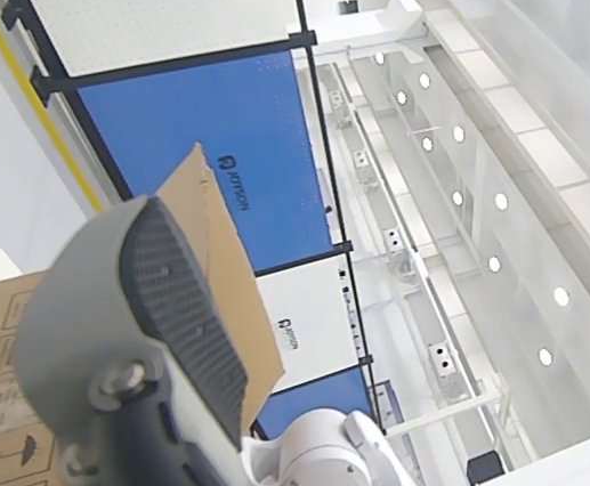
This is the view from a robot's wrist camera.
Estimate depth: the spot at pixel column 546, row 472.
approximately 6.45 m
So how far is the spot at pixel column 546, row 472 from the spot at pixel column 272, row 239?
approximately 5.27 m
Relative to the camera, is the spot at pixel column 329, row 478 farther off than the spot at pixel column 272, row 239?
no
